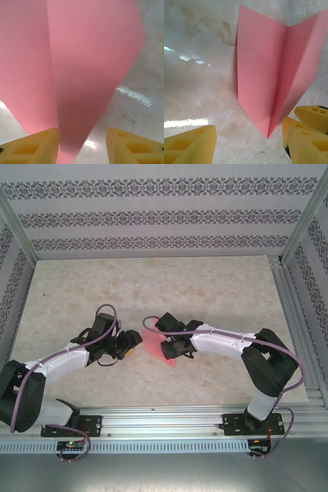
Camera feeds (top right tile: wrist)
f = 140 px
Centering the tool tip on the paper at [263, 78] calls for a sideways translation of 16 mm to the right.
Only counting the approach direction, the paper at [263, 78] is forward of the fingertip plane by 105 mm.
